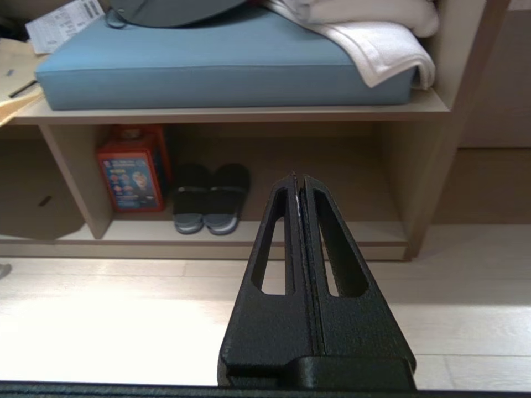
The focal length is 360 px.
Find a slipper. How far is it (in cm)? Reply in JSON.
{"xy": [230, 178], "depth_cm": 104.8}
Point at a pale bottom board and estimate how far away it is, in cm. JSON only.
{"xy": [503, 299], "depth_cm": 84.4}
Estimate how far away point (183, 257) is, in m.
0.957
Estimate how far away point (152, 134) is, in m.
0.953
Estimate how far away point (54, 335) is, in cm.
80.4
